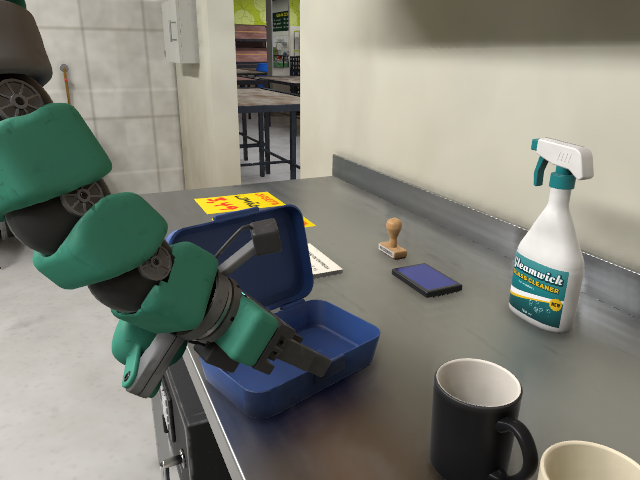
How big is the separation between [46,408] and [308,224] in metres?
1.428

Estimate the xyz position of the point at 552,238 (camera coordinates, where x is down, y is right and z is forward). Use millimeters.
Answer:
(-2, 327, 742)

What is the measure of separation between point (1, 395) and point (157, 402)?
33.76 inches

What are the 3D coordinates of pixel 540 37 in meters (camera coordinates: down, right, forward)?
(-0.355, 0.386, 0.924)

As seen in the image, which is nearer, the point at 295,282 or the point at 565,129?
the point at 295,282

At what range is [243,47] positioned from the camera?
1621.1cm

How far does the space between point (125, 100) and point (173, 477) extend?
2933mm

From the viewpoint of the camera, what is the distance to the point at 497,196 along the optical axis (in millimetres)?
1071

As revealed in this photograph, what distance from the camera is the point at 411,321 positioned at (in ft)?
2.617

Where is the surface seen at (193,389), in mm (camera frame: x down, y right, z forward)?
(310, -262, 1093)

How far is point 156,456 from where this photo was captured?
1.763m

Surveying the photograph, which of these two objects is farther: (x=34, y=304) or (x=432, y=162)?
(x=34, y=304)

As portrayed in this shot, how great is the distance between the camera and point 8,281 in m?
3.065

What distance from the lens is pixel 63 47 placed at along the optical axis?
355.5 centimetres

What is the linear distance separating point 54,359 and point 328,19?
71.69 inches

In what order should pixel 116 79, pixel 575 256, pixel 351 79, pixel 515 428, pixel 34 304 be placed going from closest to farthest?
pixel 515 428 < pixel 575 256 < pixel 351 79 < pixel 34 304 < pixel 116 79

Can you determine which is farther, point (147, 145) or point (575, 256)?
point (147, 145)

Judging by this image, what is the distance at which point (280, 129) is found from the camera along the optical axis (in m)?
8.989

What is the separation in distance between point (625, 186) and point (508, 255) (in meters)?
0.273

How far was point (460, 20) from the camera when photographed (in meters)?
1.100

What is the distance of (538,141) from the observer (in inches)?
29.53

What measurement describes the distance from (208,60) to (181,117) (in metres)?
1.034

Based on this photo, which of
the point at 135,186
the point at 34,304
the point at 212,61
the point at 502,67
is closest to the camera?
the point at 502,67
